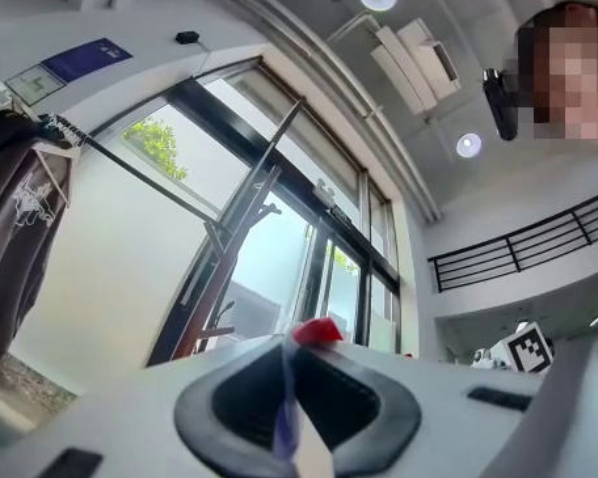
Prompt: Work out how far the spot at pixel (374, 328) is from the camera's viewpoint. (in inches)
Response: I'd estimate 86.1 in.

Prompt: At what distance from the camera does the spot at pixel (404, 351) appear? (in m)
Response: That's 2.298 m.

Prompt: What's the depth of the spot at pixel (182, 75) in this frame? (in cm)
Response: I'd estimate 114.0 cm.

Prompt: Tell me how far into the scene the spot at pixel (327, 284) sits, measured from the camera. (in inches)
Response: 64.9 in, roughly.

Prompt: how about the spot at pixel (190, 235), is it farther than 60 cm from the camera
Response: yes

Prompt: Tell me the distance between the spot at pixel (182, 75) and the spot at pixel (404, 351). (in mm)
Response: Roughly 3817 mm in a straight line.

